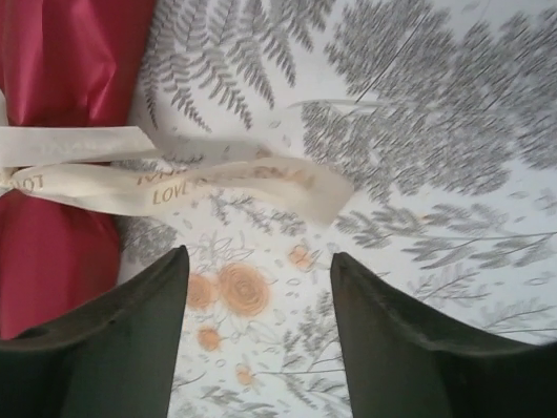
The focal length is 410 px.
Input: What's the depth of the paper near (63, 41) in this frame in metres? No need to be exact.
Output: Around 0.22 meters.
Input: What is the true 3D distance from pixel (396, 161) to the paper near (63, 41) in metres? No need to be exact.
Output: Around 0.19 meters.
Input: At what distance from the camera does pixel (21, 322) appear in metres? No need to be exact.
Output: Around 0.26 meters.
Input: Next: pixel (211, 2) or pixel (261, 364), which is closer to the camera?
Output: Pixel (211, 2).
